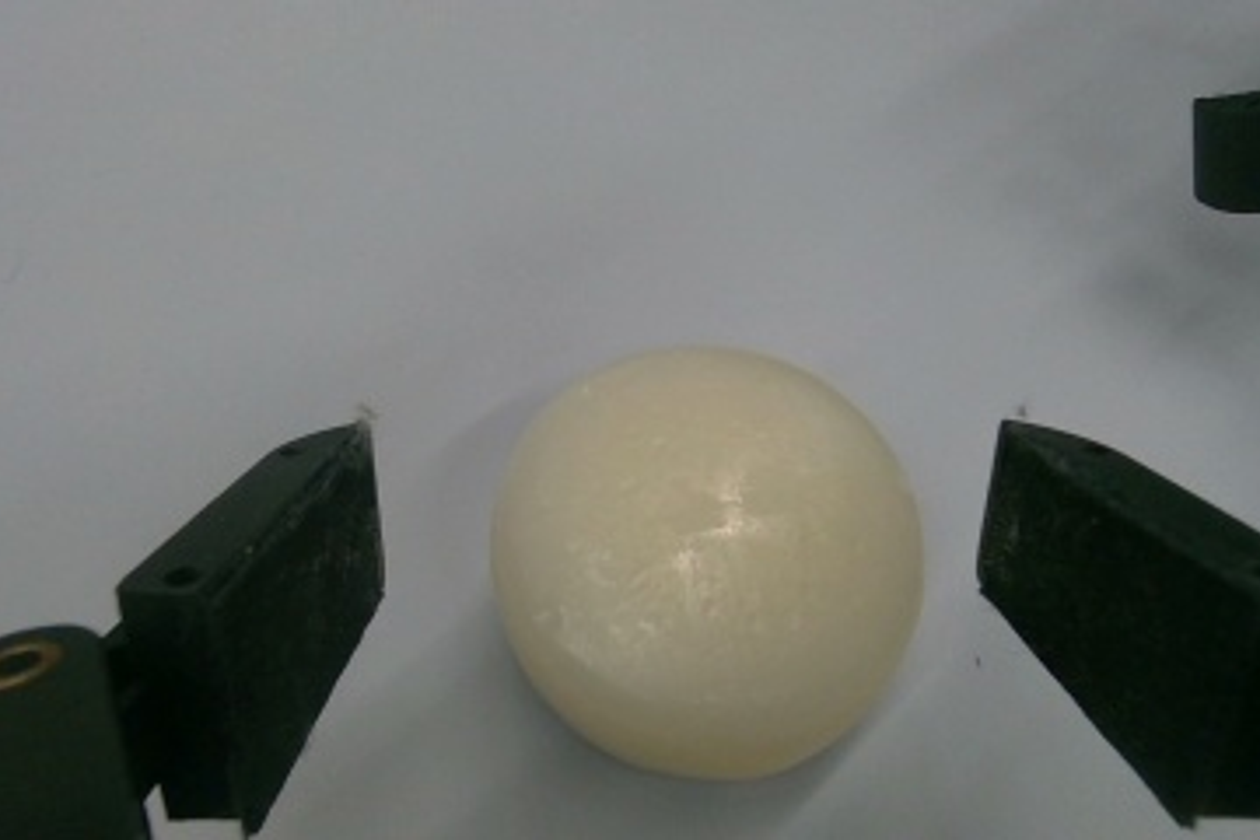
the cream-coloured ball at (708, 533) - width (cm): 6.3
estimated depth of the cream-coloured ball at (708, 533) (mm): 109
